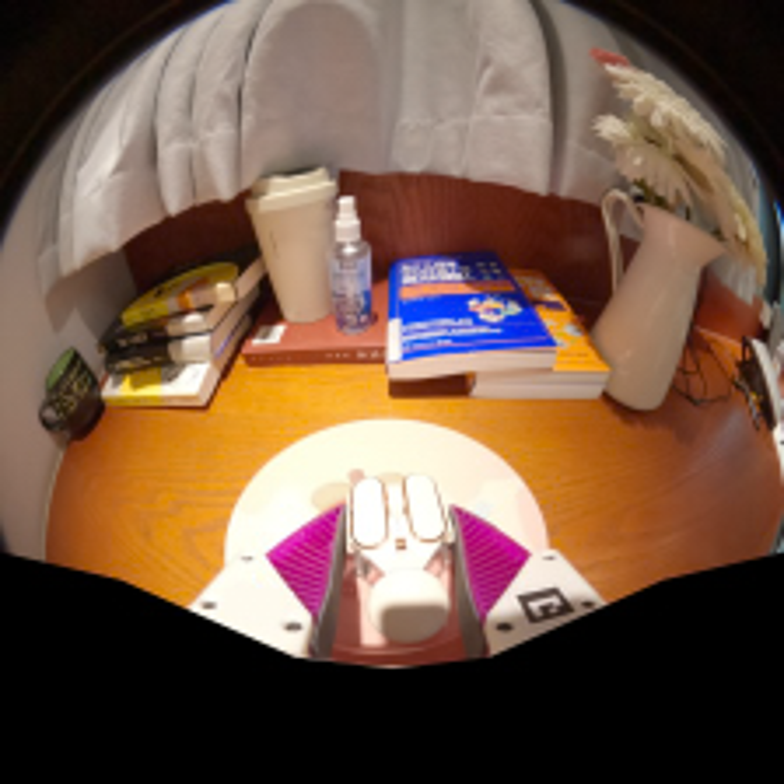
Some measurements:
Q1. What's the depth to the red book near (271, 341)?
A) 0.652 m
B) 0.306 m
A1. B)

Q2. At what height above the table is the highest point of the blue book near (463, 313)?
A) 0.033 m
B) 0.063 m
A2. B)

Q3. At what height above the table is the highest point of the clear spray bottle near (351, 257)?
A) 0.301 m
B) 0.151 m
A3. B)

